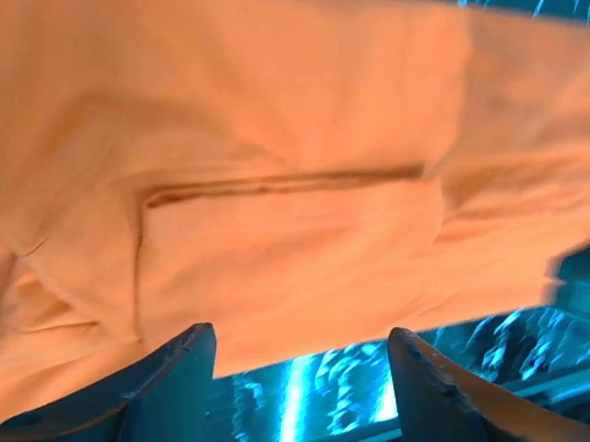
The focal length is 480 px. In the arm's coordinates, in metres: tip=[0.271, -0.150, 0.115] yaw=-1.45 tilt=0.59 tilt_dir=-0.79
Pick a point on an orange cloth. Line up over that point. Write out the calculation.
Orange cloth: at (307, 170)
Going straight down, the gripper lands at: (215, 234)
Gap right in the image ≈ 0.046 m
Gap up in the image ≈ 0.024 m
Image right, in the arm's axes = (cos(yaw), sin(yaw)) = (cos(-1.45), sin(-1.45)) = (0.121, -0.993)
Image up, in the arm's axes = (-sin(yaw), cos(yaw)) = (0.993, 0.121)
Move = gap right × image right + gap up × image up = 0.046 × (0.121, -0.993) + 0.024 × (0.993, 0.121) = (0.029, -0.043) m
Target = tip + move = (0.271, -0.150) + (0.029, -0.043) = (0.300, -0.193) m
Distance to move = √(0.029² + (-0.043)²) = 0.052 m
Lined up already (within 0.02 m)? 0.052 ≥ 0.02, so no
